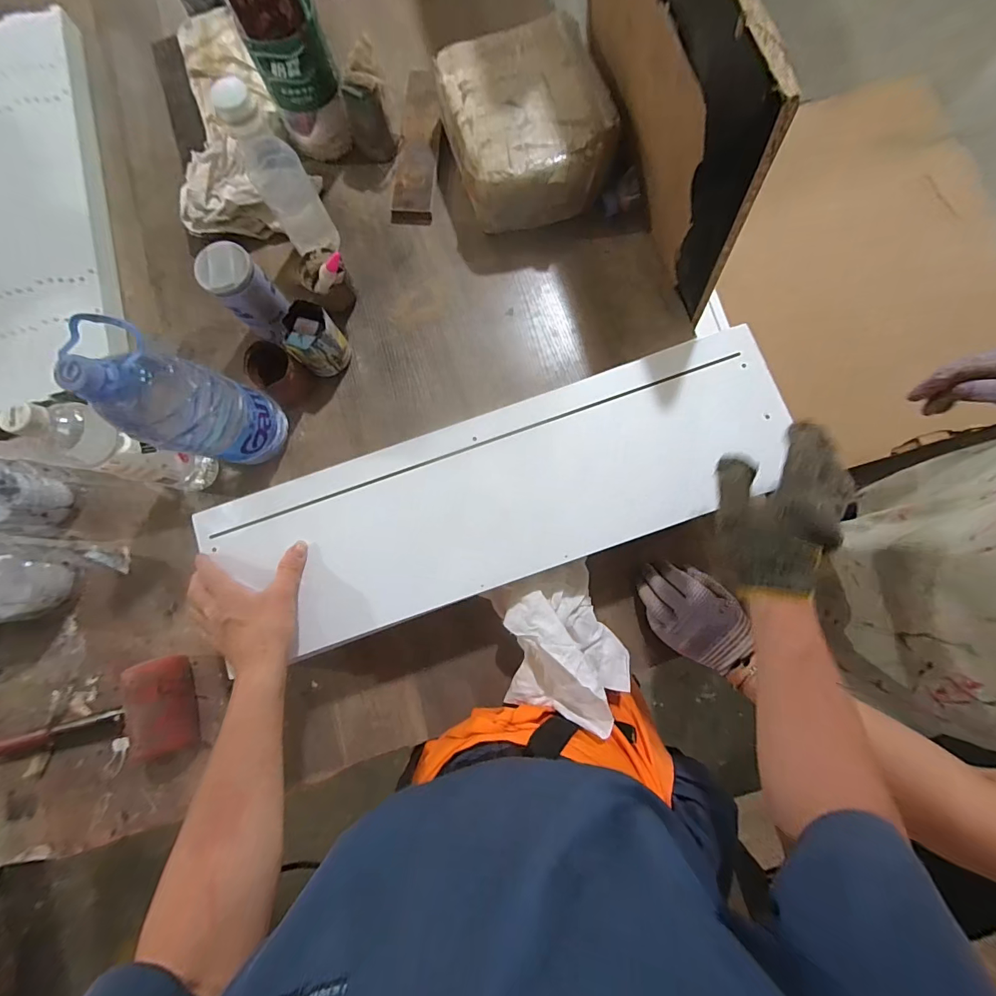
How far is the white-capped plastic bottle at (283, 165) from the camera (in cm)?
53.7
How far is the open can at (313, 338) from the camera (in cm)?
57.4
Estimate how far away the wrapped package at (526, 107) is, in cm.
60.3
